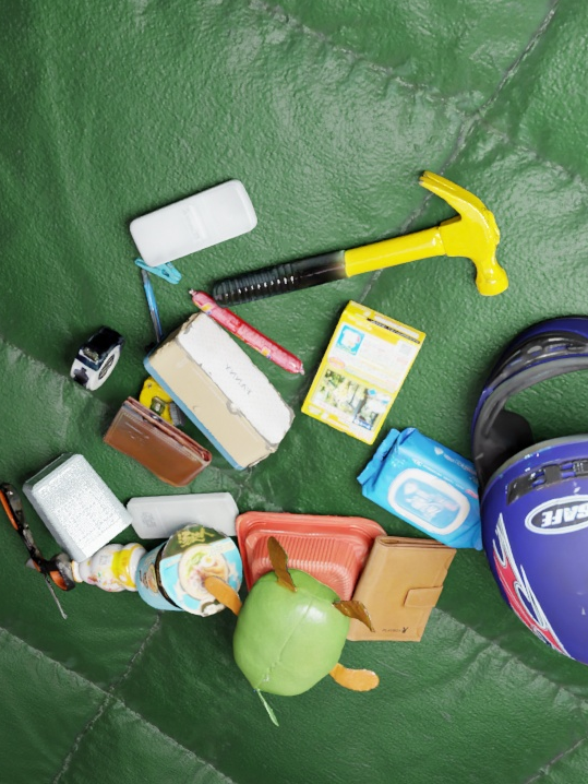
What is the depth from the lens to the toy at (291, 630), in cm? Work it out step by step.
Edges: (277, 539), (335, 682)
Physical size parallel to the image plane ≈ 17.5 cm
Apparent size = √((335 − 277)² + (682 − 539)²) = 154 px
Focal length ≈ 1000 px
Depth = focal length × physical size ÷ apparent size = 1000 × 17.5 ÷ 154 = 113.6 cm
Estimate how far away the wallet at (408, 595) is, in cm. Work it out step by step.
Edges: (417, 538), (380, 641)
Physical size parallel to the image plane ≈ 12.5 cm
Apparent size = √((417 − 380)² + (641 − 538)²) = 109 px
Depth = focal length × physical size ÷ apparent size = 1000 × 12.5 ÷ 109 = 114.7 cm
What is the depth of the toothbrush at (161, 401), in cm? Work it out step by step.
Edges: (166, 263), (176, 426)
Physical size parallel to the image plane ≈ 18.6 cm
Apparent size = √((176 − 166)² + (426 − 263)²) = 163 px
Depth = focal length × physical size ÷ apparent size = 1000 × 18.6 ÷ 163 = 114.1 cm
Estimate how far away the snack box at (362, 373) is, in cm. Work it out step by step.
Edges: (387, 316), (334, 428)
Physical size parallel to the image plane ≈ 13.2 cm
Apparent size = √((387 − 334)² + (428 − 316)²) = 124 px
Depth = focal length × physical size ÷ apparent size = 1000 × 13.2 ÷ 124 = 106.5 cm
